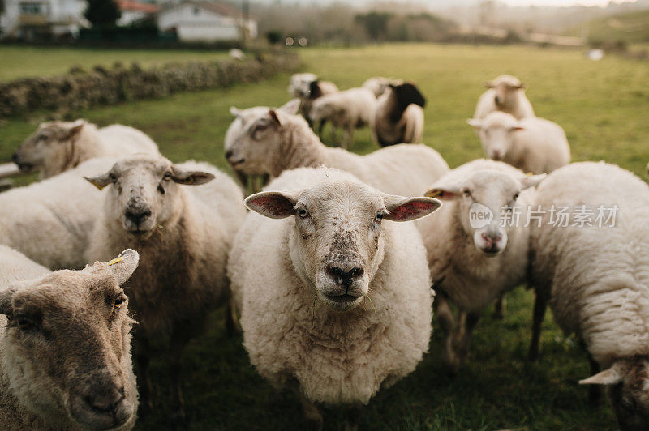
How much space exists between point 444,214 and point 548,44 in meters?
45.6

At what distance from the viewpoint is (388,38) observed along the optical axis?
188ft

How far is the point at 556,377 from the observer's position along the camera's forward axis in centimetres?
388

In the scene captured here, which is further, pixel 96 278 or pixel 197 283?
pixel 197 283

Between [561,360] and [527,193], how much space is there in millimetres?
1591

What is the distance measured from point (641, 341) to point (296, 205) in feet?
7.78

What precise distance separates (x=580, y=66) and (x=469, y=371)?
85.1 feet

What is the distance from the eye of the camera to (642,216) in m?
3.43

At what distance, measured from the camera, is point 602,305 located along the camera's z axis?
3133mm

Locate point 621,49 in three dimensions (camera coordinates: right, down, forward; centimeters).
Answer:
(1967, -1103, 2922)

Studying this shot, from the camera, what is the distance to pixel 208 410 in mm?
3631

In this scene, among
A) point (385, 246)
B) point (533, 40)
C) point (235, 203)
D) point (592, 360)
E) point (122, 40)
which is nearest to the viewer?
point (385, 246)

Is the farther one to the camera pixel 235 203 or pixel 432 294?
pixel 235 203

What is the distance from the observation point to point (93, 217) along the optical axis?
4.23 m

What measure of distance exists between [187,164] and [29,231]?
1.47 metres

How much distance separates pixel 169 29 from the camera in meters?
50.4

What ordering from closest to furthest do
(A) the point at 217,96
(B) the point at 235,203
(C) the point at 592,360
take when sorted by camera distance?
(C) the point at 592,360 → (B) the point at 235,203 → (A) the point at 217,96

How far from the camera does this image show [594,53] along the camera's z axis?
97.9 ft

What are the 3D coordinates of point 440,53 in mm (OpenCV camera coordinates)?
(9912, -13780, 37594)

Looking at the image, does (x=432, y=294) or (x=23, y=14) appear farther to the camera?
(x=23, y=14)

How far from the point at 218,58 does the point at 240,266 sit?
2458 centimetres

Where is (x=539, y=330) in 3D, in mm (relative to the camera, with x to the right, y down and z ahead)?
(1993, 1066, 4102)

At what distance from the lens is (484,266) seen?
362 cm
